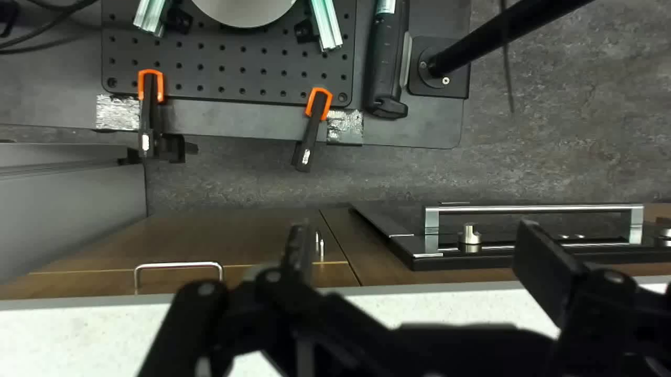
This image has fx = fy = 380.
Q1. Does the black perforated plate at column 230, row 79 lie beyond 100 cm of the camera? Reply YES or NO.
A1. NO.

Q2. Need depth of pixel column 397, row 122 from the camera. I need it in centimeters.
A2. Approx. 53.1 cm.

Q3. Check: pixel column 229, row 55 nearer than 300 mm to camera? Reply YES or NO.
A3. NO.

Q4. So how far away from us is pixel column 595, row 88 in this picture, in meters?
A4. Approx. 1.253 m.

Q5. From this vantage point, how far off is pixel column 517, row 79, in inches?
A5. Approx. 48.2 in.

